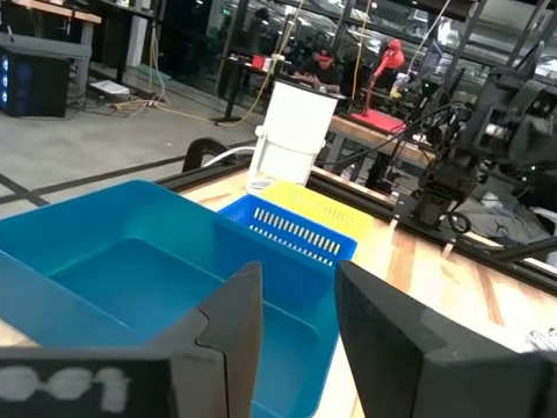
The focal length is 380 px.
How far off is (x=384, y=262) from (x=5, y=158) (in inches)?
102.04

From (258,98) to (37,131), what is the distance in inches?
121.91

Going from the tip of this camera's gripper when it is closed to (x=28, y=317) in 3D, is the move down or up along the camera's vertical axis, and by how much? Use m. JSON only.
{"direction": "down", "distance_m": 0.054}

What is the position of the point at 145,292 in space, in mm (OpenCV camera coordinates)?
(-125, 78, 348)

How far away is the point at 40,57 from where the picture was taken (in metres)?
2.93

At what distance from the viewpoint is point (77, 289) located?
0.32 meters

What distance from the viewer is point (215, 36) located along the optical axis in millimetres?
5330

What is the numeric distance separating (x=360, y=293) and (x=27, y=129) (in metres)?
3.43

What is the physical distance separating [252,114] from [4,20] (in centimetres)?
315.7

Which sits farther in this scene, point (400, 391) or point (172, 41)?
point (172, 41)

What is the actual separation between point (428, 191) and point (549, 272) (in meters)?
0.28

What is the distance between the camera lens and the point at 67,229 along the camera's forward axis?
1.099 ft

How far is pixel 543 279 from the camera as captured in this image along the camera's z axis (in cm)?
68.4

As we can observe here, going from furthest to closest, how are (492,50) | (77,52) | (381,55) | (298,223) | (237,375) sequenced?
(492,50) → (77,52) → (381,55) → (298,223) → (237,375)

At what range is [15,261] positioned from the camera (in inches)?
9.11

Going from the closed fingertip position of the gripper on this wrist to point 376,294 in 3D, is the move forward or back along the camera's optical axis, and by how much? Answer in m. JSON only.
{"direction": "back", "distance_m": 0.027}

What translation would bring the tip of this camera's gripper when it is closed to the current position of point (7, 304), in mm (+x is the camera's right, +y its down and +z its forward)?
(-196, 47, 145)

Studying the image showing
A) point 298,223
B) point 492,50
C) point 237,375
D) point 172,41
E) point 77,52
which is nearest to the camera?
point 237,375

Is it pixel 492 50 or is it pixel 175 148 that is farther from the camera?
pixel 492 50

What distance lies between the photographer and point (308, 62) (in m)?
4.56

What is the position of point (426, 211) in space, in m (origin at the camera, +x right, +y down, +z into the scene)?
(0.281, 0.006, 0.723)

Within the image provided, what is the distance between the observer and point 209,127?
4590mm

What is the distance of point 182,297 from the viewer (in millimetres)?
356

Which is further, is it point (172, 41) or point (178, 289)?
point (172, 41)

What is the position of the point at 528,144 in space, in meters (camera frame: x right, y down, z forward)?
(0.326, -0.084, 0.497)

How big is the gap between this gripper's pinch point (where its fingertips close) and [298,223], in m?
0.38

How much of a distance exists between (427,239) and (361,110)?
185.2 centimetres
